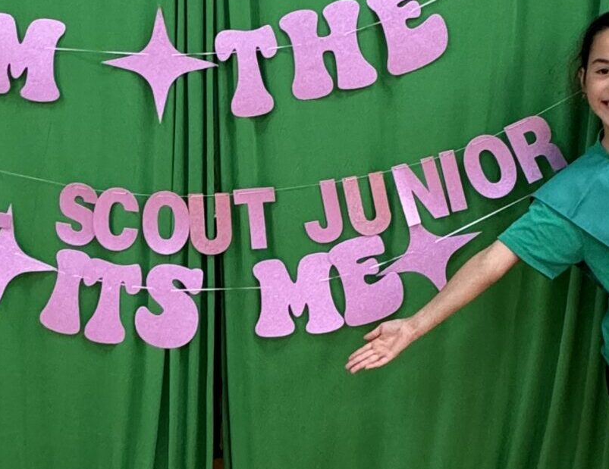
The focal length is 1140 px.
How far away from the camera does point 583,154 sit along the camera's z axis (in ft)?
7.39

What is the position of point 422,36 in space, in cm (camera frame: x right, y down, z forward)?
(24, -40, 230)

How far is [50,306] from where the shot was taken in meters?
2.46

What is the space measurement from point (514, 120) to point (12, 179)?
3.46 ft

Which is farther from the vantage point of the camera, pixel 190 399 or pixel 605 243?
pixel 190 399

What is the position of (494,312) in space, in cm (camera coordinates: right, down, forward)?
(41, 17, 244)

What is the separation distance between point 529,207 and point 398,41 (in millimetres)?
428

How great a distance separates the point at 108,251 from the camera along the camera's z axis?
2437mm

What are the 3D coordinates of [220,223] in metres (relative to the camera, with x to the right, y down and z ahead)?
(-0.17, -0.02, 2.40)

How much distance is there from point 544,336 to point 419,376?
0.93 ft

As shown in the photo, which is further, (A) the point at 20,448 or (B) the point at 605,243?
(A) the point at 20,448

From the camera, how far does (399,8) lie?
2291 millimetres

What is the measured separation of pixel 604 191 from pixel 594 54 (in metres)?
0.26

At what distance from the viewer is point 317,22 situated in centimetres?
231

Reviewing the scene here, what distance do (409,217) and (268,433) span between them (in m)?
0.56

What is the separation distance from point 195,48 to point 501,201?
0.71m

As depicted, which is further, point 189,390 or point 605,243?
point 189,390

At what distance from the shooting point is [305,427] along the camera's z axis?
248 centimetres

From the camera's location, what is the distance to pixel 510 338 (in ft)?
8.04

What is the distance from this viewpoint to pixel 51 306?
96.8 inches

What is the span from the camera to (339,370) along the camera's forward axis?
96.8 inches
